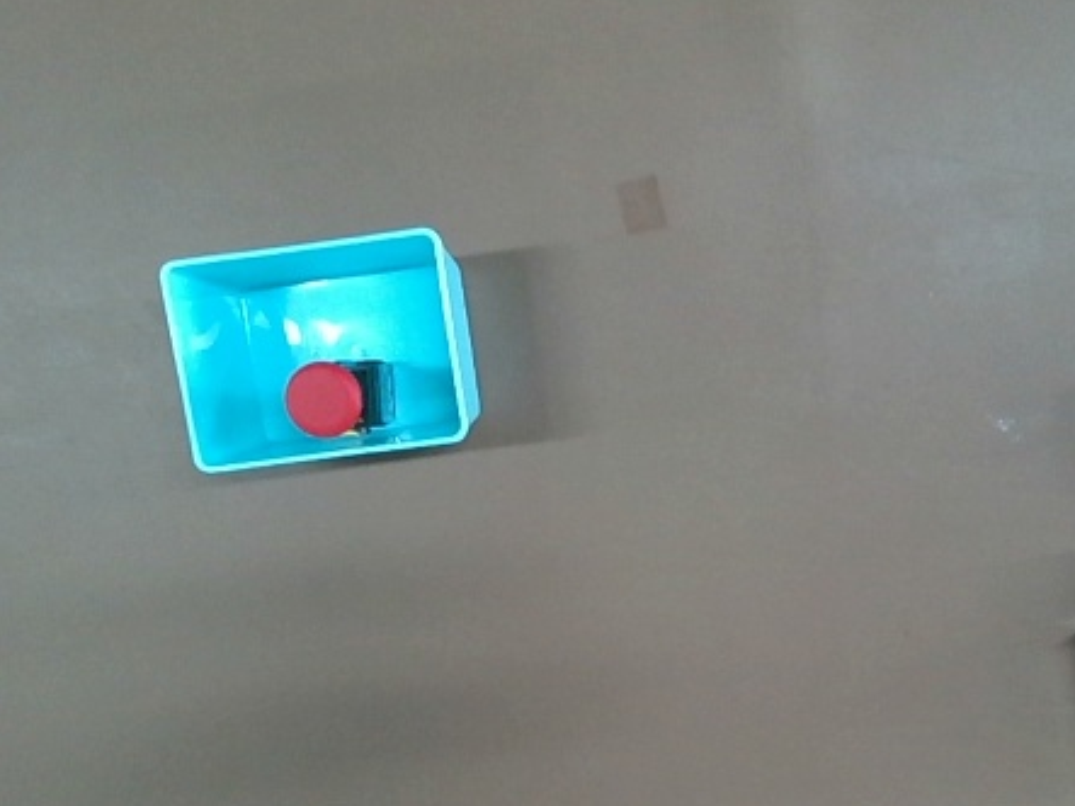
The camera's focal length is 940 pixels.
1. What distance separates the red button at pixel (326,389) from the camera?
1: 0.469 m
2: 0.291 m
1
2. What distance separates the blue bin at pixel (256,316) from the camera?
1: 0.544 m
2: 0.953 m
1
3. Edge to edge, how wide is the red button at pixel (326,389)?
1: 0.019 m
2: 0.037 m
2
